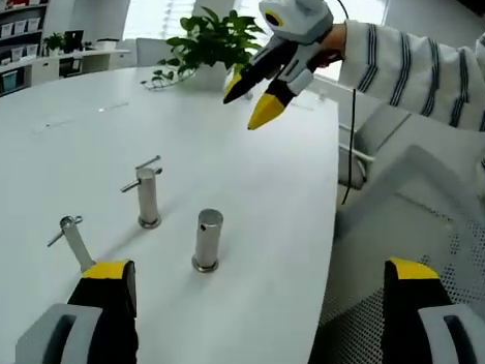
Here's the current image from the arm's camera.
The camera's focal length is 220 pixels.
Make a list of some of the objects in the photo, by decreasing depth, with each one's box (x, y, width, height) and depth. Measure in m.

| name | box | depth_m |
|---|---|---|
| green potted plant | [152, 6, 111, 85] | 0.764 |
| metal cylinder | [137, 168, 23, 61] | 0.207 |
| metal cylinder | [192, 209, 31, 63] | 0.160 |

